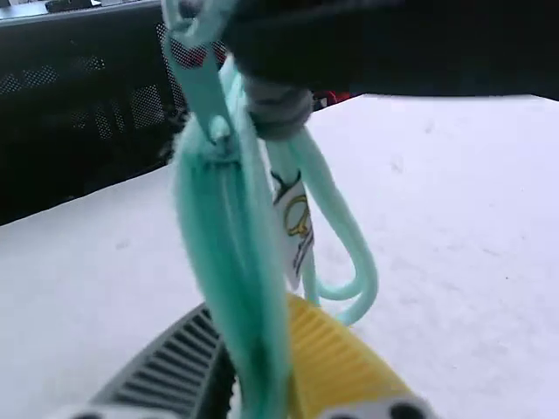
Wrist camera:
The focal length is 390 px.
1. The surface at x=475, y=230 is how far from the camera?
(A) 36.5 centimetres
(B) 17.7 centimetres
(A)
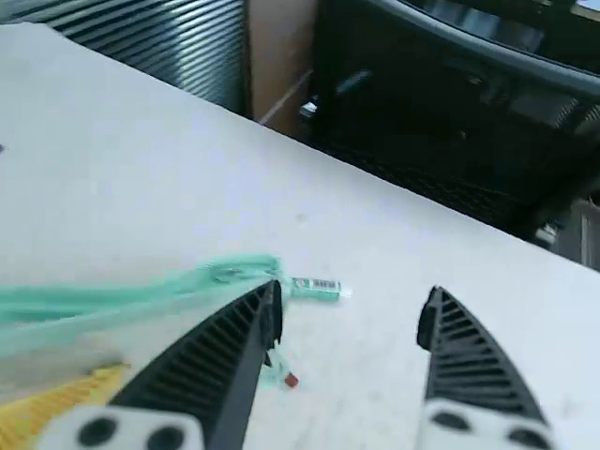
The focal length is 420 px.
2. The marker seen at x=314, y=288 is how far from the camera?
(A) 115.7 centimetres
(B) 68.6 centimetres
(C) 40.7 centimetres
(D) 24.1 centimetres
(C)
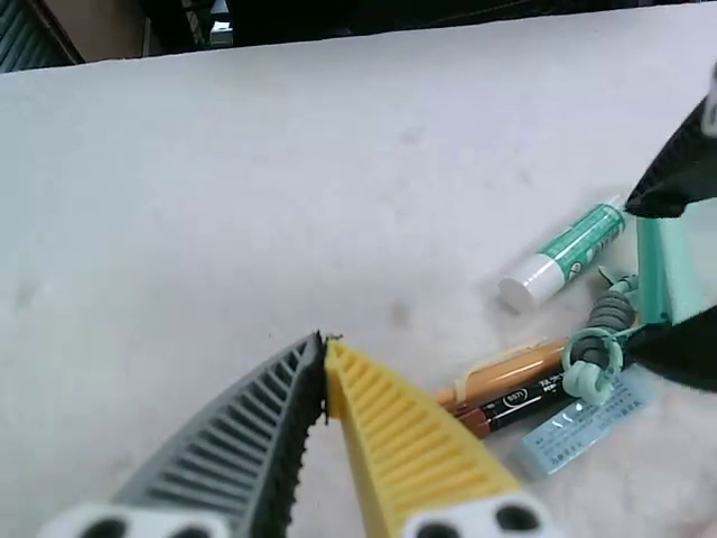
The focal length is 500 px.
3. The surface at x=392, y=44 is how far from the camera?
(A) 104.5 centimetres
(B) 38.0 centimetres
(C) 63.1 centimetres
(B)
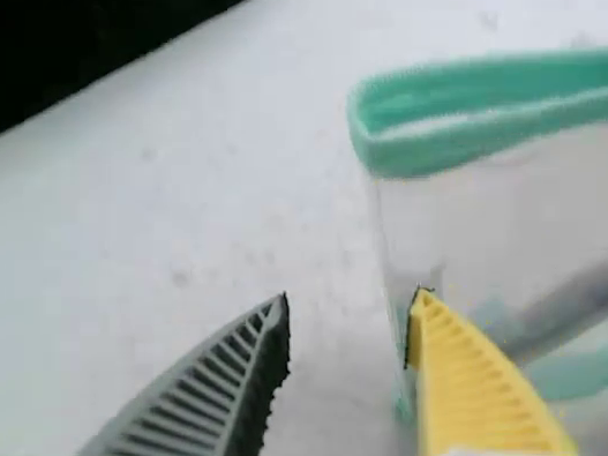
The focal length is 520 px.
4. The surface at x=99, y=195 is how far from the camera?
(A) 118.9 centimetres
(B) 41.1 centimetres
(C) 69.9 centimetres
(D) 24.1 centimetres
(B)
